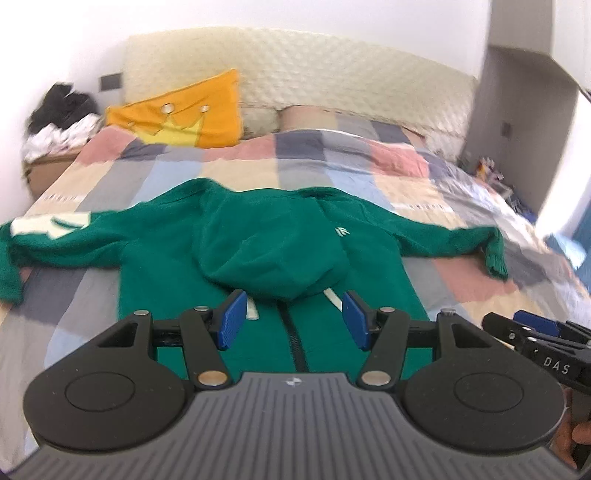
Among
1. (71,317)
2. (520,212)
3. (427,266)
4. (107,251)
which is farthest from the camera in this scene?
(520,212)

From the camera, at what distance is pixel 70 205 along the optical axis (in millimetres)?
577

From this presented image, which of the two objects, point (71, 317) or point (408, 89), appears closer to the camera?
point (71, 317)

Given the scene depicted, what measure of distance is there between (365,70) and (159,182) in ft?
3.296

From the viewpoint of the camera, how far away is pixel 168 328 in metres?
0.090

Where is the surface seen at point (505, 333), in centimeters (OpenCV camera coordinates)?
(15.3, 7.4, 15.1)

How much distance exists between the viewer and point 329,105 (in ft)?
3.866

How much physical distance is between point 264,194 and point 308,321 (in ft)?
1.150

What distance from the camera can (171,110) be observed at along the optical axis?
0.992m

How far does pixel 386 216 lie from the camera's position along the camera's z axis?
644 millimetres

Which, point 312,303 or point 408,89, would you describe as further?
point 408,89

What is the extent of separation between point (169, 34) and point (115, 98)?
468 mm

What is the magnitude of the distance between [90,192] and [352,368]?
31.43 inches

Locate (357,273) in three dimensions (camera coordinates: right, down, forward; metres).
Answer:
(0.107, 0.073, 0.482)

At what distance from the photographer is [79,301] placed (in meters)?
0.358

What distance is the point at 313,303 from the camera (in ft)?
1.402

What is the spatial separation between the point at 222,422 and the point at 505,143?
197.4 cm

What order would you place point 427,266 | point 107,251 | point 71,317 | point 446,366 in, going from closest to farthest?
point 446,366 → point 71,317 → point 107,251 → point 427,266

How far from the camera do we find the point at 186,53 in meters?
0.992

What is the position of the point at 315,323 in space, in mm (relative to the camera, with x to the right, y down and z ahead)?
(27, 133, 394)

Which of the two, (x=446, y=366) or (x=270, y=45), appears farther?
(x=270, y=45)

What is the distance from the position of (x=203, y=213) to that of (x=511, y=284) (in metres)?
0.742

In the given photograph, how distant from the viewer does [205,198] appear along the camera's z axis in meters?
0.576
